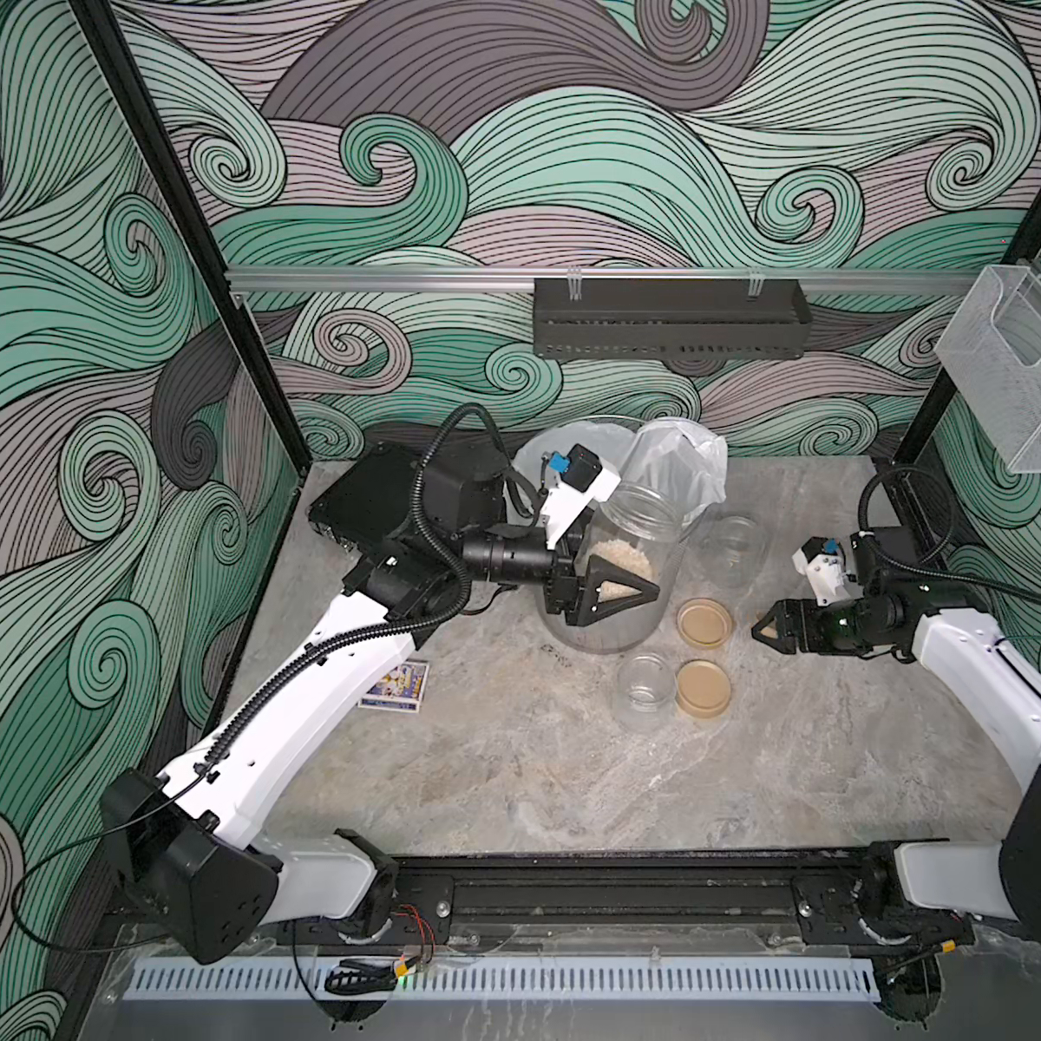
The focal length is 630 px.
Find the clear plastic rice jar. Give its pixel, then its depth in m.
(735, 550), 0.995 m
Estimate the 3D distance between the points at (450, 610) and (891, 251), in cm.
86.3
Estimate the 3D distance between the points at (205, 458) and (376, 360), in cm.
31.9
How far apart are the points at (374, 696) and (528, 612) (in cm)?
26.2
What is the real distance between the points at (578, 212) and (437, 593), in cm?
65.1
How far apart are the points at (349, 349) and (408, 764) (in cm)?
68.9
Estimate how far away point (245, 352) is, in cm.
105.2
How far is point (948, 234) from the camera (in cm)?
93.1
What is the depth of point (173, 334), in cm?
88.8
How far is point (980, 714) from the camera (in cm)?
52.3
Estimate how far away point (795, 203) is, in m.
0.90
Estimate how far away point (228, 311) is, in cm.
99.9
